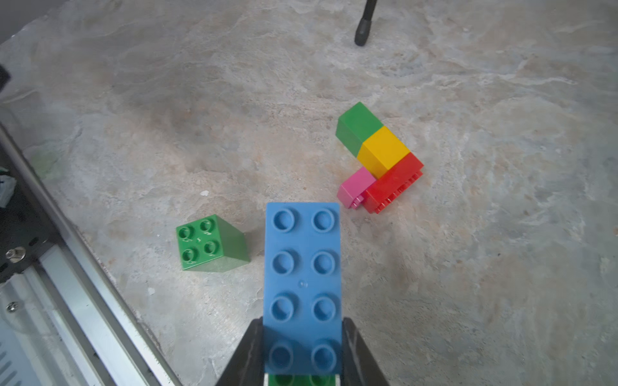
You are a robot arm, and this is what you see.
The z-distance from the camera to the surface at x=175, y=179 is 26 cm.
In the depth comparison of the surface at x=487, y=16 and the surface at x=51, y=244, the closer one is the surface at x=51, y=244.
The image puts the surface at x=330, y=373 at a depth of 8 cm.
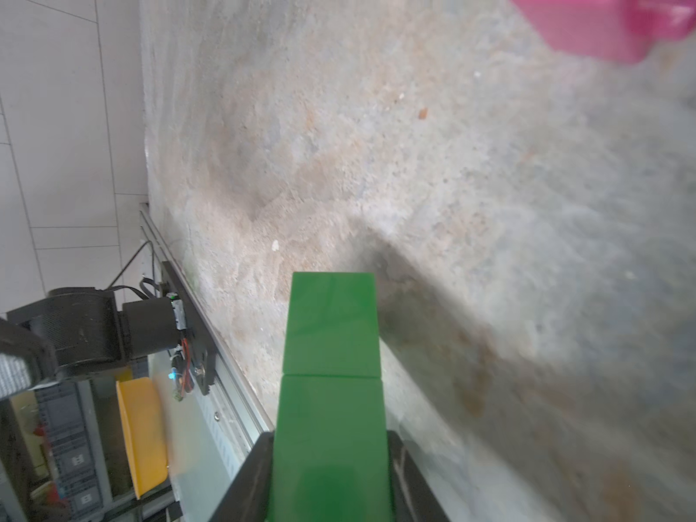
The z-distance from the camera to the surface at x=436, y=396 is 11 cm.
The image puts the surface at x=620, y=161 at a depth of 7 cm.
